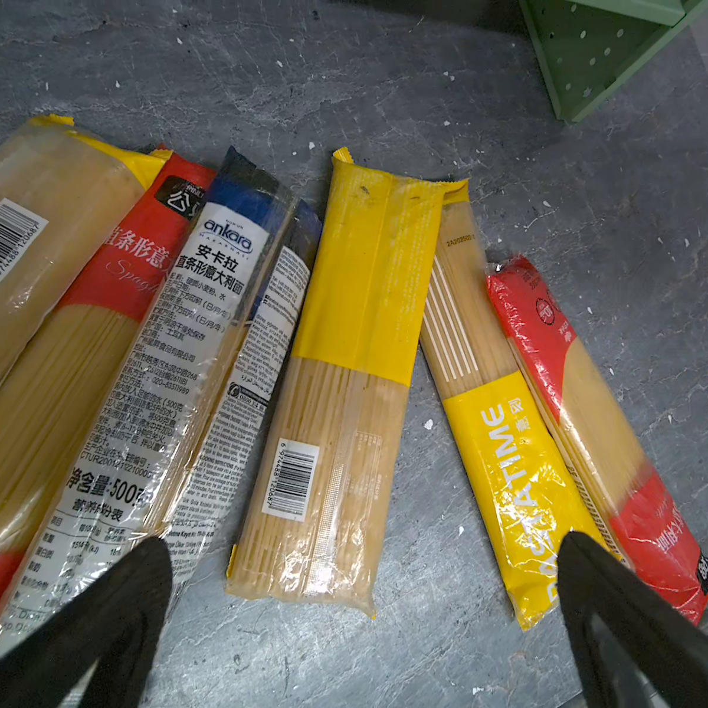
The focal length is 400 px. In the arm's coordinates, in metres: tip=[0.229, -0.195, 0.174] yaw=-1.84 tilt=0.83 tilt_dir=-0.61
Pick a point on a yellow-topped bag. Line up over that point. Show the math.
Yellow-topped bag: at (309, 547)
Going straight down, the gripper lands at: (276, 510)
Error right in the image ≈ 0.018 m
Error up in the image ≈ -0.018 m
Image right, in the arm's axes = (cos(yaw), sin(yaw)) = (cos(-1.84), sin(-1.84)) = (-0.266, -0.964)
Image up, in the arm's axes = (-sin(yaw), cos(yaw)) = (0.964, -0.266)
Move = error right × image right + error up × image up = 0.018 × (-0.266, -0.964) + (-0.018) × (0.964, -0.266) = (-0.022, -0.013) m
Target = tip + move = (0.229, -0.195) + (-0.022, -0.013) = (0.207, -0.208) m
Length of the move = √((-0.022)² + (-0.013)²) = 0.026 m
Already lined up (within 0.02 m)? 0.026 ≥ 0.02, so no
